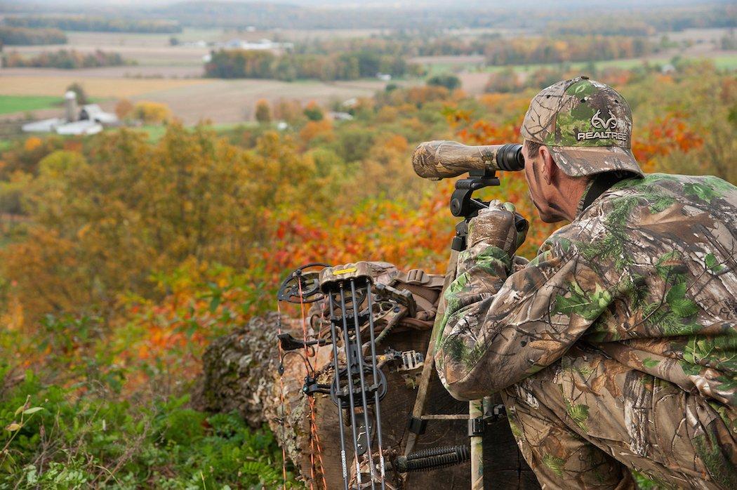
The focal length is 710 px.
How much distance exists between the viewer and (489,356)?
236 centimetres

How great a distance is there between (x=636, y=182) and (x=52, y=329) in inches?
175

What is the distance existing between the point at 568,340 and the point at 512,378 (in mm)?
250

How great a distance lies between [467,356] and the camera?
7.79 ft

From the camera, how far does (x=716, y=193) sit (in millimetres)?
2320

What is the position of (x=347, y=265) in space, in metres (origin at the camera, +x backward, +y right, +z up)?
(-2.94, -0.09, -0.09)

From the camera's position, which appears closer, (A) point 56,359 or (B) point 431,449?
(B) point 431,449

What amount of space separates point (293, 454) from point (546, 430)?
1.60 metres

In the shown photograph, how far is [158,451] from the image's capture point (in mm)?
3914

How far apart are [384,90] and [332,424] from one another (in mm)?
50919

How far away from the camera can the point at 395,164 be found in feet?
101

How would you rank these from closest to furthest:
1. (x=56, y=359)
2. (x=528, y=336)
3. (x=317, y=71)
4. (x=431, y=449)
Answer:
1. (x=528, y=336)
2. (x=431, y=449)
3. (x=56, y=359)
4. (x=317, y=71)

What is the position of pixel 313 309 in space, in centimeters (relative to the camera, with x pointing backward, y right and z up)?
(-365, -28, -33)

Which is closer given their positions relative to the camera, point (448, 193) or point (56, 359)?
point (56, 359)

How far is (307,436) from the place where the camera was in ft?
11.7

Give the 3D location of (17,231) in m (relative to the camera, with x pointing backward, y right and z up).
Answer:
(-32.03, -15.81, 0.62)

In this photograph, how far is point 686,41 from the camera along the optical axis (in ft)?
132

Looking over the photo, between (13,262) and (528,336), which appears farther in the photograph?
(13,262)

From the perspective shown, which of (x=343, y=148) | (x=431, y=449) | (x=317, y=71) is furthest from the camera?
(x=317, y=71)

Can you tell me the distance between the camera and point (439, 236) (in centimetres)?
850

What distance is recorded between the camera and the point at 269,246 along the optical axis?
483 inches

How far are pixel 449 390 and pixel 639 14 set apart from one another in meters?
57.3

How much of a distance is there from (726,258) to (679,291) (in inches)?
6.9
